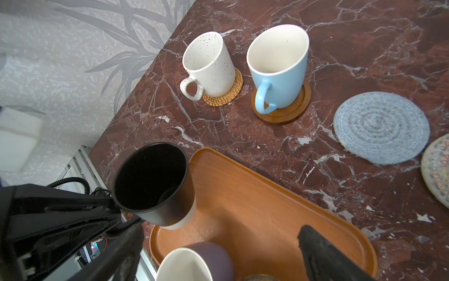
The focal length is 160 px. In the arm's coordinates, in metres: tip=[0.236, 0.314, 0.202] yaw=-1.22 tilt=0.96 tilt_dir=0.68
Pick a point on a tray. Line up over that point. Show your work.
Tray: at (251, 216)
Going straight down, the gripper lands at: (266, 223)
Gap right in the picture ≈ -0.023 m
Gap up in the picture ≈ 0.010 m
Picture right, in the arm's axes = (cos(yaw), sin(yaw)) = (cos(-1.22), sin(-1.22)) = (0.344, -0.939)
Picture up, in the arm's axes = (-sin(yaw), cos(yaw)) = (0.939, 0.344)
Move = gap right * picture right + gap up * picture up = -0.023 * (0.344, -0.939) + 0.010 * (0.939, 0.344) = (0.001, 0.025) m
Goal = tip + move = (0.236, 0.314) + (0.001, 0.025) = (0.237, 0.339) m
Distance to move = sqrt(0.001^2 + 0.025^2) = 0.025 m
Already lined up (within 0.02 m)? 0.025 >= 0.02, so no
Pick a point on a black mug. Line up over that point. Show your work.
Black mug: at (141, 183)
Going straight down, the gripper lands at: (266, 223)
Gap right in the picture ≈ -0.145 m
Gap up in the picture ≈ 0.049 m
Picture right, in the arm's axes = (cos(yaw), sin(yaw)) = (cos(-1.22), sin(-1.22)) = (0.344, -0.939)
Picture up, in the arm's axes = (-sin(yaw), cos(yaw)) = (0.939, 0.344)
Move = gap right * picture right + gap up * picture up = -0.145 * (0.344, -0.939) + 0.049 * (0.939, 0.344) = (-0.004, 0.153) m
Goal = tip + move = (0.236, 0.314) + (-0.004, 0.153) = (0.232, 0.467) m
Distance to move = sqrt((-0.004)^2 + 0.153^2) = 0.153 m
Already lined up (within 0.02 m)? 0.153 >= 0.02, so no
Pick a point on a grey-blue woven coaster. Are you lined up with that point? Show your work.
Grey-blue woven coaster: at (381, 124)
Going straight down, the gripper lands at: (266, 223)
Gap right in the picture ≈ 0.181 m
Gap up in the picture ≈ 0.123 m
Picture right, in the arm's axes = (cos(yaw), sin(yaw)) = (cos(-1.22), sin(-1.22)) = (0.344, -0.939)
Picture up, in the arm's axes = (-sin(yaw), cos(yaw)) = (0.939, 0.344)
Move = gap right * picture right + gap up * picture up = 0.181 * (0.344, -0.939) + 0.123 * (0.939, 0.344) = (0.178, -0.128) m
Goal = tip + move = (0.236, 0.314) + (0.178, -0.128) = (0.414, 0.186) m
Distance to move = sqrt(0.178^2 + (-0.128)^2) = 0.219 m
Lined up (within 0.02 m)? 0.219 >= 0.02, so no
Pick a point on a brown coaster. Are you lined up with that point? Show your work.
Brown coaster: at (215, 101)
Going straight down, the gripper lands at: (266, 223)
Gap right in the picture ≈ -0.085 m
Gap up in the picture ≈ 0.242 m
Picture right, in the arm's axes = (cos(yaw), sin(yaw)) = (cos(-1.22), sin(-1.22)) = (0.344, -0.939)
Picture up, in the arm's axes = (-sin(yaw), cos(yaw)) = (0.939, 0.344)
Move = gap right * picture right + gap up * picture up = -0.085 * (0.344, -0.939) + 0.242 * (0.939, 0.344) = (0.198, 0.163) m
Goal = tip + move = (0.236, 0.314) + (0.198, 0.163) = (0.434, 0.477) m
Distance to move = sqrt(0.198^2 + 0.163^2) = 0.256 m
Lined up (within 0.02 m)? 0.256 >= 0.02, so no
